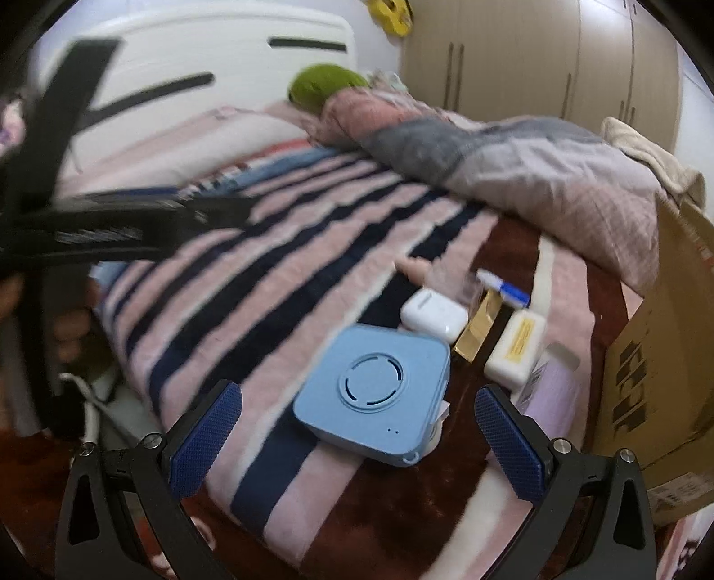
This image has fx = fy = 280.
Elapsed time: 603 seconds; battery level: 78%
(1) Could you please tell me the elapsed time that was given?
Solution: The elapsed time given was 603 seconds.
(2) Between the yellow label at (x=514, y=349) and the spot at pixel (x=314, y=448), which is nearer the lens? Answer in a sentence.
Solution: Looking at the spot at pixel (x=314, y=448) and the yellow label at (x=514, y=349), what sits nearer the lens is the spot at pixel (x=314, y=448).
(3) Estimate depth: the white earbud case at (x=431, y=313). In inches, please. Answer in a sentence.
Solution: Along the camera's viewing axis, the white earbud case at (x=431, y=313) is 8.6 inches out.
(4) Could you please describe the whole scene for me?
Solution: A gripper with blue-padded fingers is held over a bed with a striped cover, where a rounded blue device and several small items are lying. A cardboard box is on the right, and another black gripper-like device held by a hand is on the left. Rumpled bedding, a white headboard and pale cupboards are in the background.
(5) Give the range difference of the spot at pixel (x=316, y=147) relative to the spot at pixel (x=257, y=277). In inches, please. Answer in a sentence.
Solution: The spot at pixel (x=316, y=147) is farther from the camera than the spot at pixel (x=257, y=277) by 14.3 inches.
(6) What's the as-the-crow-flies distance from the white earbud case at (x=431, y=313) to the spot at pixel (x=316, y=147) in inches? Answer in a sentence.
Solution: The white earbud case at (x=431, y=313) and the spot at pixel (x=316, y=147) sit about 23.0 inches from each other.
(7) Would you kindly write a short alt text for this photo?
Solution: A gripper reaches towards small household items on a striped bed.
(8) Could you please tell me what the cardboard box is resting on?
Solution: The striped bed
